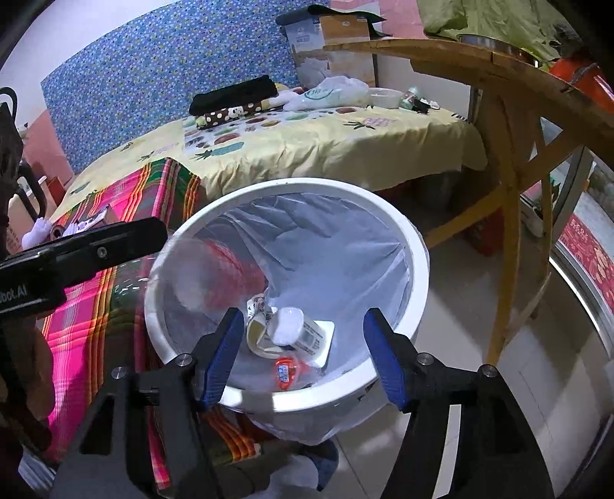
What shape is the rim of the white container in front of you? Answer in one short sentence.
The rim is round.
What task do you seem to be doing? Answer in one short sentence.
I seem to be putting rubbish into a lined bin.
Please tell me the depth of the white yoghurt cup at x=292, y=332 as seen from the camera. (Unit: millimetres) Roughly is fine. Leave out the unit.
231
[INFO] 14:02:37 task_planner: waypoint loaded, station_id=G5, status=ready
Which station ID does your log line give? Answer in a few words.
Station G5
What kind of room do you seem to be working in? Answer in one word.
Bedroom
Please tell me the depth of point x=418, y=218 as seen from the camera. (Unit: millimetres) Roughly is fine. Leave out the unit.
889
